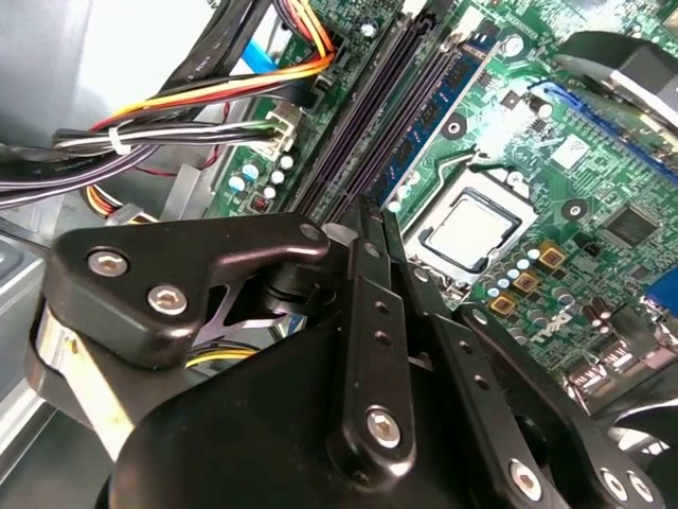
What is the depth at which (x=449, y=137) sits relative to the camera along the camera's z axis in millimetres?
191

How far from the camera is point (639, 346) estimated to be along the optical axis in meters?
0.220

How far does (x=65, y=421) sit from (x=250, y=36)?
221 millimetres

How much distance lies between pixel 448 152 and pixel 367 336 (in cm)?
13.6

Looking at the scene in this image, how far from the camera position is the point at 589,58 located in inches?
4.91

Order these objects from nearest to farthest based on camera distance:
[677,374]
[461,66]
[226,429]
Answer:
[226,429]
[461,66]
[677,374]

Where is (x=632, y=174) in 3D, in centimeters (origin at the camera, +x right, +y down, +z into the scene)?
(13.8, -3.6, 19.4)

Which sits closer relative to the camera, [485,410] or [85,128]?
[485,410]

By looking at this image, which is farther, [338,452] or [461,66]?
[461,66]

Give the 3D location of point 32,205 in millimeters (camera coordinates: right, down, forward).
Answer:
(-127, -19, 173)

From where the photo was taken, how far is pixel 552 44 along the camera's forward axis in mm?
168

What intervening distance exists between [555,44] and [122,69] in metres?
0.197

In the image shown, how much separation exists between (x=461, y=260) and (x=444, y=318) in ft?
0.399

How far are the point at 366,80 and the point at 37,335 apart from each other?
0.462 feet

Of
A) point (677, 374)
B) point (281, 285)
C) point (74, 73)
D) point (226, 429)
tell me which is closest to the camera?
point (226, 429)

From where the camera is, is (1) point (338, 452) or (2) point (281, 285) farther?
(2) point (281, 285)

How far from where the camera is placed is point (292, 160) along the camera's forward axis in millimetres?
192

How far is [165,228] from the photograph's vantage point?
9.0cm

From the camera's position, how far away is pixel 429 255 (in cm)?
21.9

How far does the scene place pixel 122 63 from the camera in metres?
0.202

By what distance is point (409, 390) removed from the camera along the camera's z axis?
0.246ft

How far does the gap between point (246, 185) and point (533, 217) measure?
141mm

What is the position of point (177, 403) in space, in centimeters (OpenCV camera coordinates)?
(-2.4, 2.3, 6.2)
